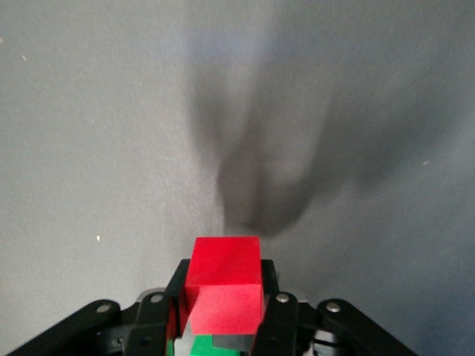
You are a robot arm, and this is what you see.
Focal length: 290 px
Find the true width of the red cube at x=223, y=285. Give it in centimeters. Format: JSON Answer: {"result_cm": 3.3}
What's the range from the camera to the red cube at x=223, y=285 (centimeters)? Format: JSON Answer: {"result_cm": 12.4}
